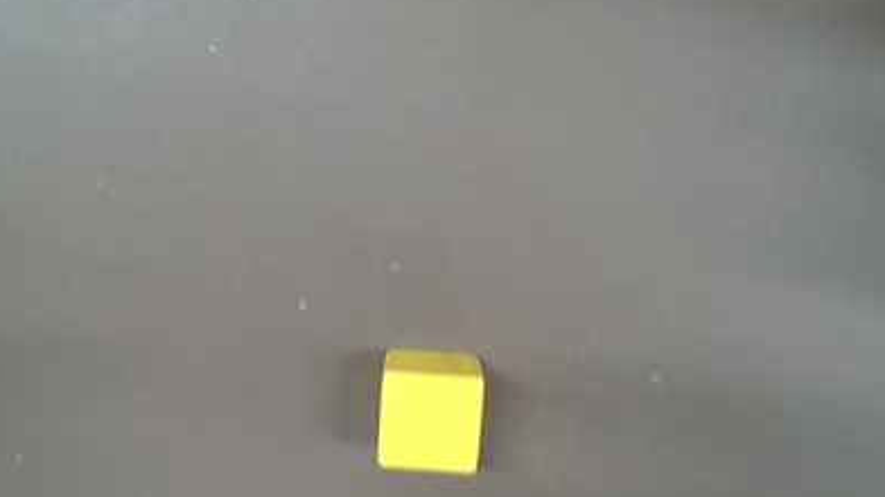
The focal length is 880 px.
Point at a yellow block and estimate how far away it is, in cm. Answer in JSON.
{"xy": [432, 391], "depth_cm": 42.3}
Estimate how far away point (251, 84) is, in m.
0.458
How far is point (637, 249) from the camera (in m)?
0.452
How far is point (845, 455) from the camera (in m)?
0.457
